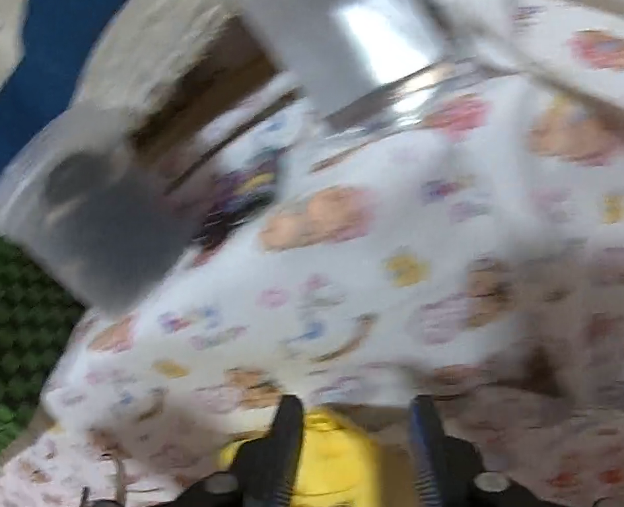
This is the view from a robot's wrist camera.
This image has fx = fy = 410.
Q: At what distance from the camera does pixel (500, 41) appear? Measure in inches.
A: 5.1in.
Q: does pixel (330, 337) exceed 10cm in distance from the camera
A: Yes.
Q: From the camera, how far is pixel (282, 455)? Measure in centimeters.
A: 8.8cm.
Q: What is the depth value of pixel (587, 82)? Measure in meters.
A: 0.113m.
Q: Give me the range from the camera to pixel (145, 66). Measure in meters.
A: 0.196m.
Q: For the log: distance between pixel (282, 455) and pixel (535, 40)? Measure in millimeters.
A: 168mm.
